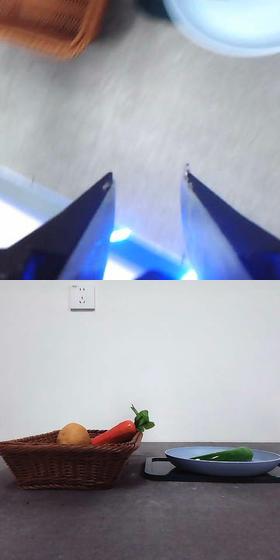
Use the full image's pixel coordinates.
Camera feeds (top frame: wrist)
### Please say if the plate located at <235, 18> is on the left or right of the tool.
right

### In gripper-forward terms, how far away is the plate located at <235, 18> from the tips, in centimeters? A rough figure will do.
27

